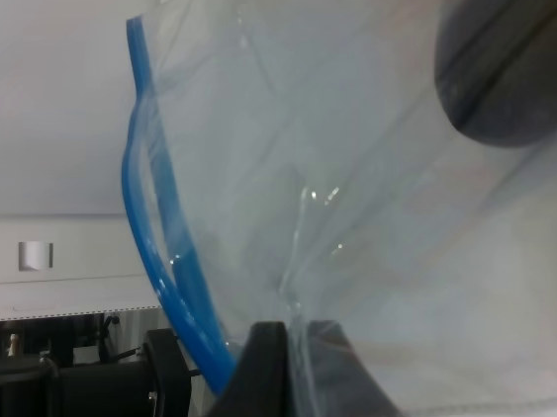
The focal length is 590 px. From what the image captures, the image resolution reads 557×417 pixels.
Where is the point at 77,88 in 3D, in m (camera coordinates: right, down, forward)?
(-0.288, -0.173, 0.861)

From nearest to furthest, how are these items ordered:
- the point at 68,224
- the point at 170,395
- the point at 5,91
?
the point at 170,395, the point at 5,91, the point at 68,224

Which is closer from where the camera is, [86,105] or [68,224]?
[86,105]

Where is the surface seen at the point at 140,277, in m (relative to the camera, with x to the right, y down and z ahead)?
(-0.361, 0.180, 1.562)

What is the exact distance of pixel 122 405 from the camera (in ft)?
1.923

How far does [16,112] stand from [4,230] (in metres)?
0.674

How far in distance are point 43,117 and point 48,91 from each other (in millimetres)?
41

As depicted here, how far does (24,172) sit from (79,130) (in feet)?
0.357

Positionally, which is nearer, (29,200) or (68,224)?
(29,200)

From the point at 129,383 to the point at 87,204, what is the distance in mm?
429

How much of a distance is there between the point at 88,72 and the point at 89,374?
1.481ft

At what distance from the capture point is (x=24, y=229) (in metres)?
1.446

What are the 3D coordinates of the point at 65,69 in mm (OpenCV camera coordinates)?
(-299, -196, 845)

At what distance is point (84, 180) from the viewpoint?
0.931 metres

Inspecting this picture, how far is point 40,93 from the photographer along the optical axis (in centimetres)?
85.3

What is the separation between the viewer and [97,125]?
35.18 inches

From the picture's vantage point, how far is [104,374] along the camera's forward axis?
59.7 cm

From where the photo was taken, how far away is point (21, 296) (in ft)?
4.987

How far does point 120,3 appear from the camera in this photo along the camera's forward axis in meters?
0.824

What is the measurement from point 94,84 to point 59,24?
92 mm

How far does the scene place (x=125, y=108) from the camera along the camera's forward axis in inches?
35.18

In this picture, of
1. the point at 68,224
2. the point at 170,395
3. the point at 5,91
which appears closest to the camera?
the point at 170,395
